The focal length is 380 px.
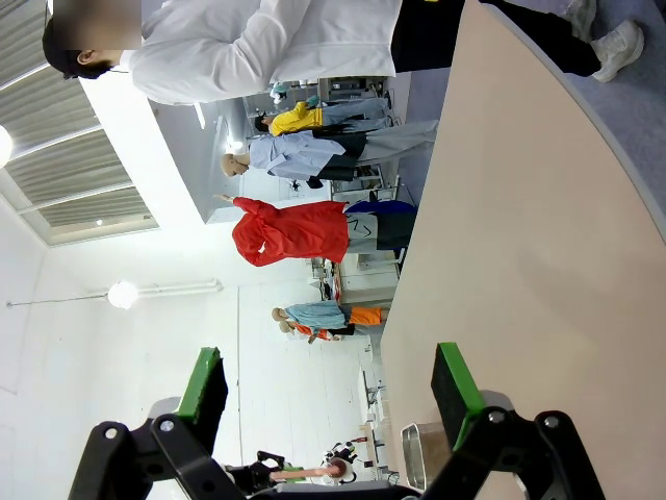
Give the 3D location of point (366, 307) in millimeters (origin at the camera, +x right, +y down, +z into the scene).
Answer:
(431, 702, 4991)

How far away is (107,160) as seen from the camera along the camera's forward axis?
370.9 cm

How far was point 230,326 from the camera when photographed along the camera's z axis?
18.597 ft

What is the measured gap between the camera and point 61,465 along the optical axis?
3.373 metres

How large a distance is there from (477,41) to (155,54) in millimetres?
765

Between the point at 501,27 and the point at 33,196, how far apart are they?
17.983ft

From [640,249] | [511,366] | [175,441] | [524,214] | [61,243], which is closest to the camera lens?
[175,441]

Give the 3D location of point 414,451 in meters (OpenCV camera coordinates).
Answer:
(0.165, 0.404, 0.692)

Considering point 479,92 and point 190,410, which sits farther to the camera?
point 479,92

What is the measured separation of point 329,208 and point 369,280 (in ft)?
8.611

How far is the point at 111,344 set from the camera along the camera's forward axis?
5.086m

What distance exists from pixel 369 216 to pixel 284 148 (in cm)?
83.3

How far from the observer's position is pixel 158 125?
9.558 ft

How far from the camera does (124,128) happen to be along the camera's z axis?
2883mm

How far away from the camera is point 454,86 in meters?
0.420

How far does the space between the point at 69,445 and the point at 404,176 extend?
18.285 ft

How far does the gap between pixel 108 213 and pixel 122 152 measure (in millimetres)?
1732

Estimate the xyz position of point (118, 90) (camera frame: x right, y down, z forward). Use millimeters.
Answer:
(-1778, -1355, 2527)

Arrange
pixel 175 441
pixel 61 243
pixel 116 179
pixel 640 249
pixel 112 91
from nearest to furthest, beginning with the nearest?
pixel 175 441 < pixel 640 249 < pixel 112 91 < pixel 116 179 < pixel 61 243

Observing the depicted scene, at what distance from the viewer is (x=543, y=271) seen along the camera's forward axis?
29.2 cm

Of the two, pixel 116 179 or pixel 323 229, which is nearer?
pixel 323 229

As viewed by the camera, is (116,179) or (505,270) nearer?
(505,270)

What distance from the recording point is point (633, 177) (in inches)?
6.83
